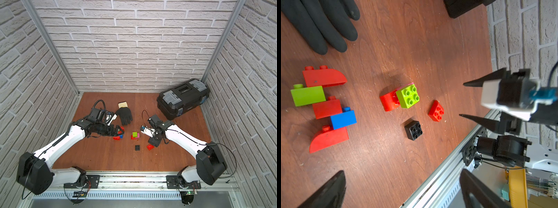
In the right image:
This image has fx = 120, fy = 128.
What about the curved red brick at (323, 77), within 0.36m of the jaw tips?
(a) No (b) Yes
(b)
